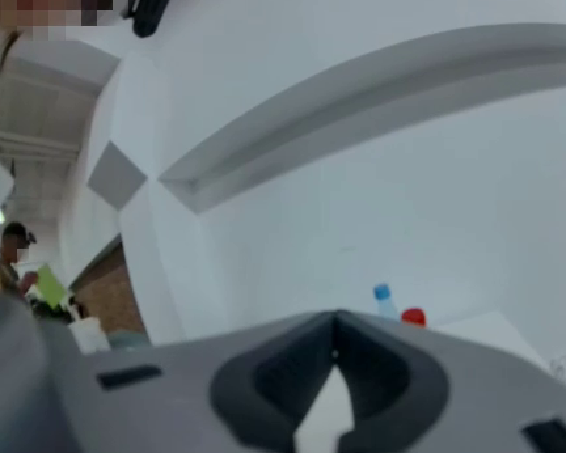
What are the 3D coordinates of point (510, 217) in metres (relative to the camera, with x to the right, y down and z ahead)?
(0.593, -0.015, 0.307)

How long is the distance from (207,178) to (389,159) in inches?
26.67

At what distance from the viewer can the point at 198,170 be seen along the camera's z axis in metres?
0.766

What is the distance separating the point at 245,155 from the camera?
2.270ft

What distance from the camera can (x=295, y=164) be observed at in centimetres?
60.1

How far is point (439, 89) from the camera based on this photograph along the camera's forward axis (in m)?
0.369

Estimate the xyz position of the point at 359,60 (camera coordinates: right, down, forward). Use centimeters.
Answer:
(15.7, -38.9, 34.9)

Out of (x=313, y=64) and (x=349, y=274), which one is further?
(x=349, y=274)

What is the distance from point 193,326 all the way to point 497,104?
1213 mm

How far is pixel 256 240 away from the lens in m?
0.692

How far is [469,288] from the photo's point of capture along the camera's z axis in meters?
0.376

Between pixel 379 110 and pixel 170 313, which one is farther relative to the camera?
pixel 170 313

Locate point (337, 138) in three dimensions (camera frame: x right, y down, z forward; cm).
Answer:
(15.1, -26.1, 53.0)

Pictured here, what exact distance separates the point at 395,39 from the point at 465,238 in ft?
1.755

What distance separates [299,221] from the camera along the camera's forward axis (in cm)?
60.8

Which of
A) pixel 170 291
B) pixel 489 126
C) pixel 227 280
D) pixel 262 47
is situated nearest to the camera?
pixel 489 126

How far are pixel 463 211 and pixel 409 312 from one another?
15.10 inches

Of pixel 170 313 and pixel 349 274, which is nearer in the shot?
pixel 349 274

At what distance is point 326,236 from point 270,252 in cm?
20.4

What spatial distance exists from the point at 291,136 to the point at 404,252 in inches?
19.29

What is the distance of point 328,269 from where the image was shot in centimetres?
57.4

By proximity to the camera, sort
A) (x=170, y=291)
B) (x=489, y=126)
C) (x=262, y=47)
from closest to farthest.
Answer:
(x=489, y=126) → (x=262, y=47) → (x=170, y=291)

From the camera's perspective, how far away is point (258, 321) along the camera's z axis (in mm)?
722
